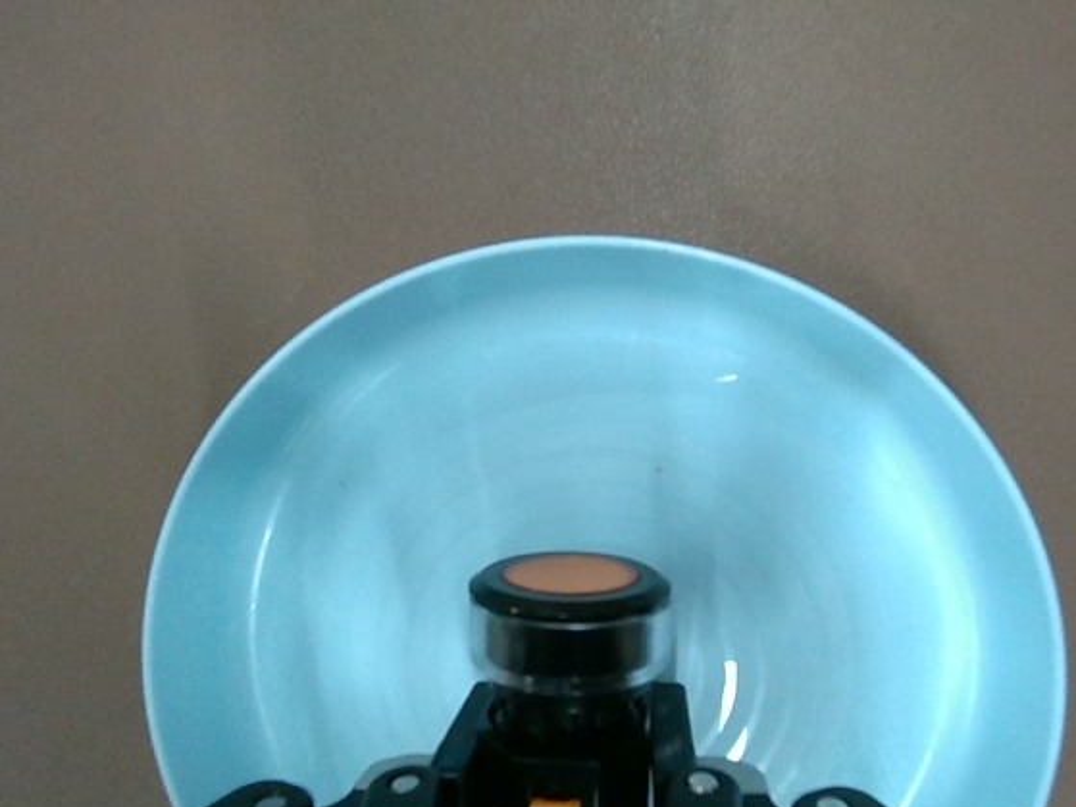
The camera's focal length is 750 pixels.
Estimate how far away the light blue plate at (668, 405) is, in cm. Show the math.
Real size: about 17.1 cm
Opposite edges: (173, 506), (1051, 582)
Size in pixels = sqrt((1051 - 173)^2 + (582 - 506)^2) = 881 px
Distance = focal length * real size / size in pixels = 750 * 17.1 / 881 = 14.6 cm
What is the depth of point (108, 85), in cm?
15.0
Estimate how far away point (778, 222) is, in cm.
15.0
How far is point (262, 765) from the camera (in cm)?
16.8
